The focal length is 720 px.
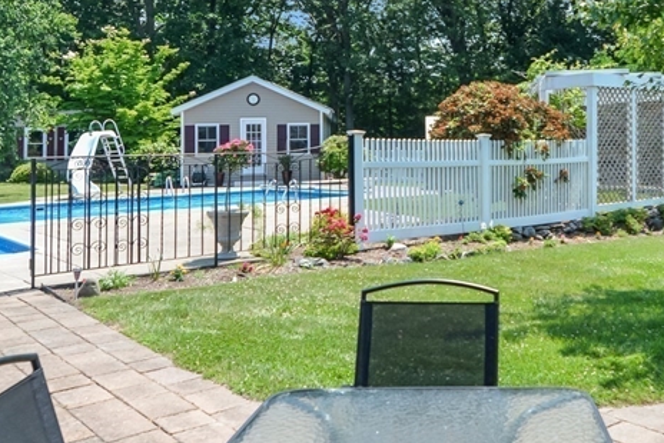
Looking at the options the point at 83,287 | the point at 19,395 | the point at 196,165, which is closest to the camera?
the point at 19,395

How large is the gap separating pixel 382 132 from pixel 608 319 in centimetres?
2412

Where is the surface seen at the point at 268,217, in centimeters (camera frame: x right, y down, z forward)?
(-99, -11, 1272)

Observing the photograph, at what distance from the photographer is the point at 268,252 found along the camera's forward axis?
28.0 ft

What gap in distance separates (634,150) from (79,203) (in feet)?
30.7

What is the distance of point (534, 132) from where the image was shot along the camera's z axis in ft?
34.4

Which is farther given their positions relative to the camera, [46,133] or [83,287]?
[46,133]

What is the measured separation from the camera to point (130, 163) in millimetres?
18301

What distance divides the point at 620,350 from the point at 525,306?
1.47 metres

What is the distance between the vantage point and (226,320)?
19.6ft

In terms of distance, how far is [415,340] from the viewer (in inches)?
102

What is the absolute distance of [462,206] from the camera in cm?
1004

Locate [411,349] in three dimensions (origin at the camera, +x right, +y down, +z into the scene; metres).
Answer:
(0.29, 0.44, 2.60)

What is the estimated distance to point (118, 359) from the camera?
516cm

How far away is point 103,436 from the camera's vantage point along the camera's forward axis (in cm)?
385

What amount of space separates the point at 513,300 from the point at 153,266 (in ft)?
12.8

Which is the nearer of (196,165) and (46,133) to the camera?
(196,165)

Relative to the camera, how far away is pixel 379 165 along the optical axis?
30.4ft

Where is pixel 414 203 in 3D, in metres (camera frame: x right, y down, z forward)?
(1.12, -0.24, 9.63)

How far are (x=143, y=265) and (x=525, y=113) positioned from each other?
18.3ft

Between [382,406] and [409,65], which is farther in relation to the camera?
[409,65]

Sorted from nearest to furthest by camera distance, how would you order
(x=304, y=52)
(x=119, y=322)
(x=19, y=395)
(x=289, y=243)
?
(x=19, y=395) < (x=119, y=322) < (x=289, y=243) < (x=304, y=52)

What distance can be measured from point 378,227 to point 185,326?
4.06 meters
